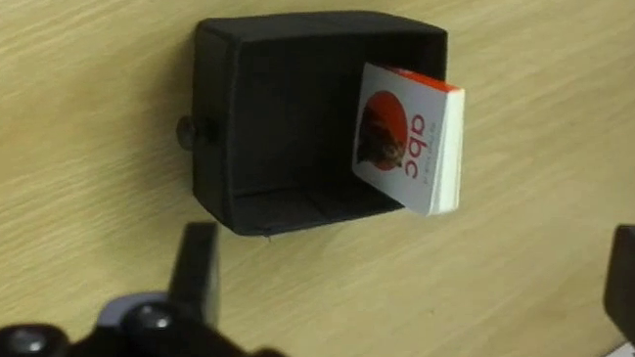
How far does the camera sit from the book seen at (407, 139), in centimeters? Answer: 52.1 cm
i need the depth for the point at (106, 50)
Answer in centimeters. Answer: 46.3 cm
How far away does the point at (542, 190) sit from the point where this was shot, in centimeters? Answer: 71.6 cm
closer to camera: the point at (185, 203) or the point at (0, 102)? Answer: The point at (0, 102)
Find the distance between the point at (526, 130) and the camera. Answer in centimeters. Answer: 67.4 cm
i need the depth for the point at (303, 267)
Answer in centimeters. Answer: 60.9 cm
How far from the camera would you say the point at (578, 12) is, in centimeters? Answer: 65.0 cm
